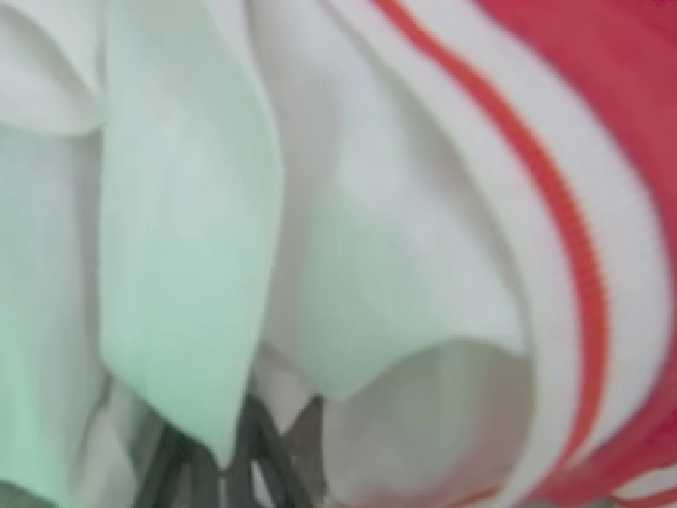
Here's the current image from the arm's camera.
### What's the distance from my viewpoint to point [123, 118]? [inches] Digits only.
3.1

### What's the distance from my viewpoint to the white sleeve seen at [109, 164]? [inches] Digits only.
3.1

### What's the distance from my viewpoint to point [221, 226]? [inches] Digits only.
3.1

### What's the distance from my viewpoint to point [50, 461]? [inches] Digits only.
3.1

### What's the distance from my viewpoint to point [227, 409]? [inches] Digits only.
3.2

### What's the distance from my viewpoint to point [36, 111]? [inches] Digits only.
3.1

